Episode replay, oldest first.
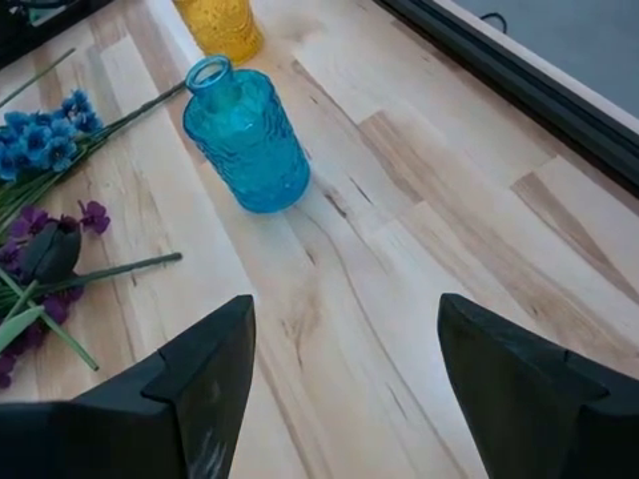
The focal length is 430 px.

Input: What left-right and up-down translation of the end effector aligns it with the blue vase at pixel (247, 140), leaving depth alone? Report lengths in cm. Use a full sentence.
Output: The end effector points straight at the blue vase at pixel (247, 140) after shifting 4.9 centimeters to the left and 2.1 centimeters up.
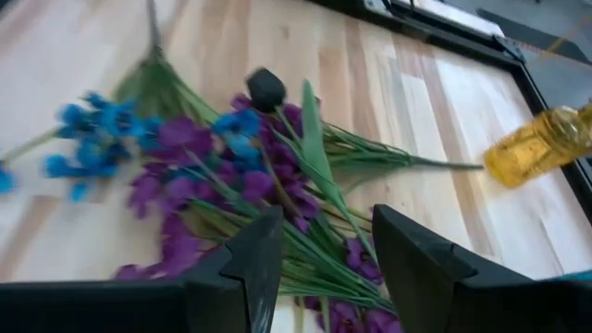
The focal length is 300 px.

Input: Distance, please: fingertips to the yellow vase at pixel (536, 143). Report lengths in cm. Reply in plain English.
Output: Straight-line range from the fingertips to the yellow vase at pixel (536, 143): 36.4 centimeters.
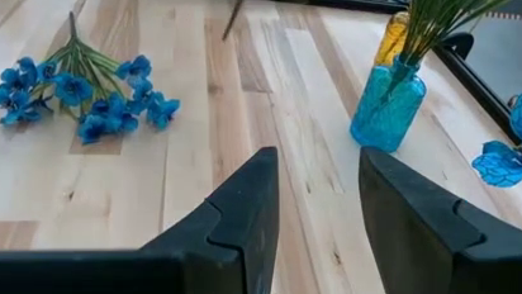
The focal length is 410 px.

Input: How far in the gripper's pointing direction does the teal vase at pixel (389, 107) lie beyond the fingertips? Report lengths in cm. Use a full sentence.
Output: The gripper's remaining advance to be level with the teal vase at pixel (389, 107) is 32.5 centimeters.
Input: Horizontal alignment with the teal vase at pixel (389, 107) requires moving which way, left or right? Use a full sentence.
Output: Horizontally, the teal vase at pixel (389, 107) is offset from the gripper to the right.
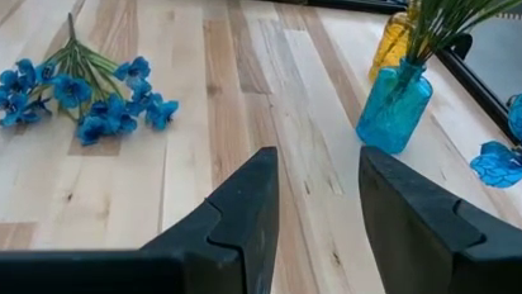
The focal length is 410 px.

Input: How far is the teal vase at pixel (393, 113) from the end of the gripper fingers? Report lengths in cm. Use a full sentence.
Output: From the fingertips, the distance to the teal vase at pixel (393, 113) comes to 36.4 centimeters.
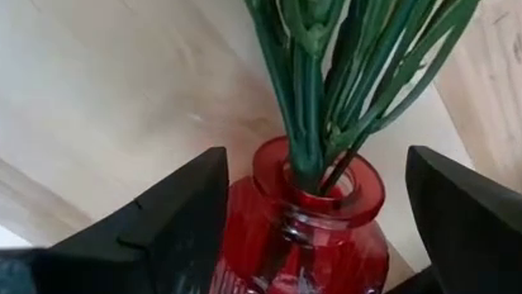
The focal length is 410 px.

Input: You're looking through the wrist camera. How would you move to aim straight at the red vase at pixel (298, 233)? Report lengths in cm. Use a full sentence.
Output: To face the red vase at pixel (298, 233) head-on, the hand should translate 0.6 centimeters to the left and 1.3 centimeters down.
